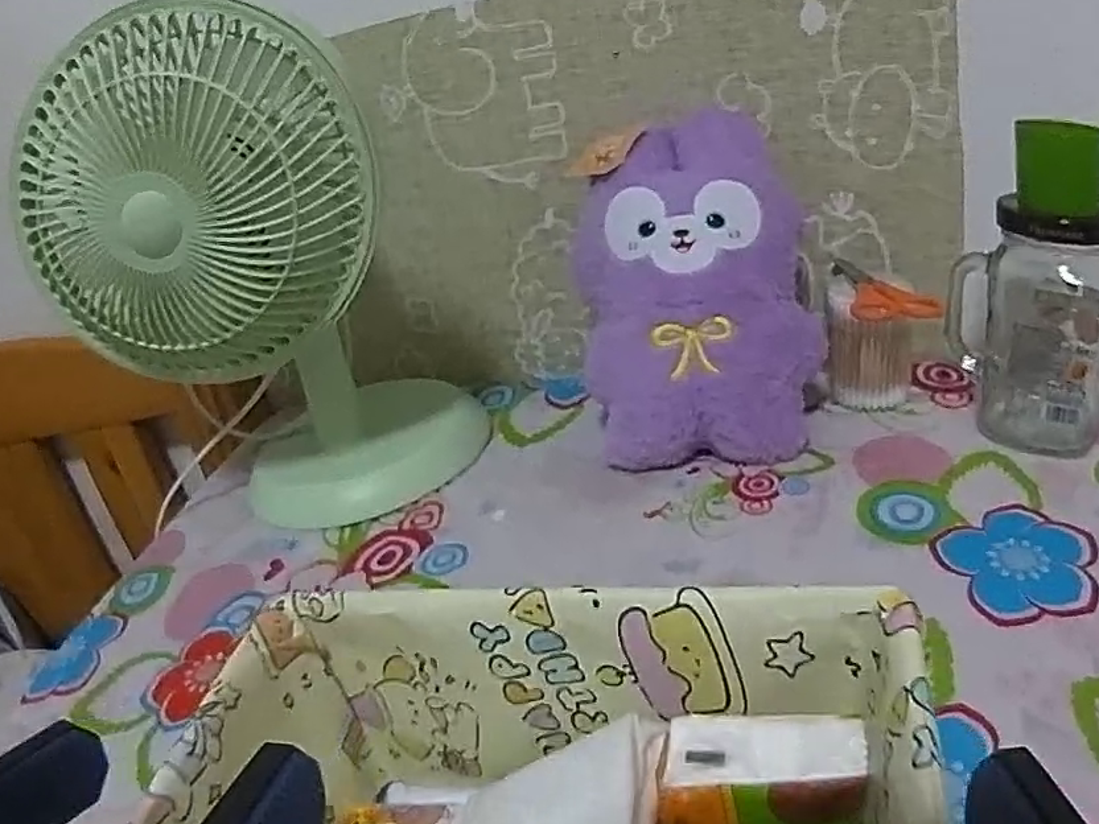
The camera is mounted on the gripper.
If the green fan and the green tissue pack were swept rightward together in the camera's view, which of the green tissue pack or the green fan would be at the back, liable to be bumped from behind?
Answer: the green fan
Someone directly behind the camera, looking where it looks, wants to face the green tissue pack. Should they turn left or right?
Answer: right
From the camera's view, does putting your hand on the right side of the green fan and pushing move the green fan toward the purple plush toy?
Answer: no
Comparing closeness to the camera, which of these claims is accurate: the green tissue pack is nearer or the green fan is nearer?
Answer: the green tissue pack is nearer
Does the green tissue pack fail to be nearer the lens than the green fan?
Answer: no
